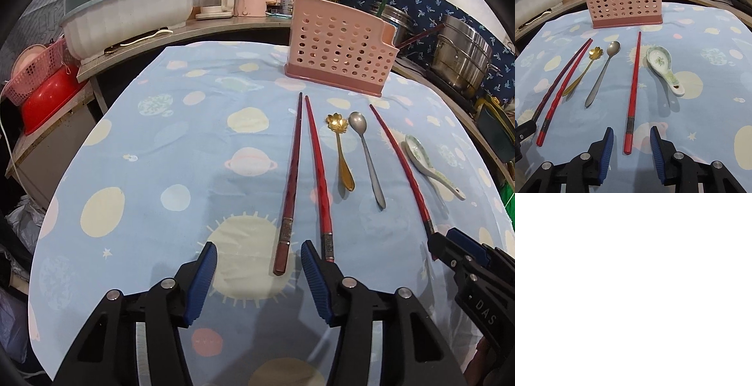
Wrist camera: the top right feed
| farthest of the point at (710, 47) and the point at (568, 93) | the point at (710, 47) |
| camera range to the bright red chopstick located at (561, 91) | 186 mm |
| sensor-to-utensil holder located at (623, 8) distance | 267 mm |
| 3D distance between the ceramic soup spoon located at (661, 66) and the bright red chopstick located at (561, 91) | 160 mm |
| Euclidean the utensil holder located at (623, 8)–the point at (568, 93) | 236 mm |
| the ceramic soup spoon located at (661, 66) distance from lens | 192 mm |
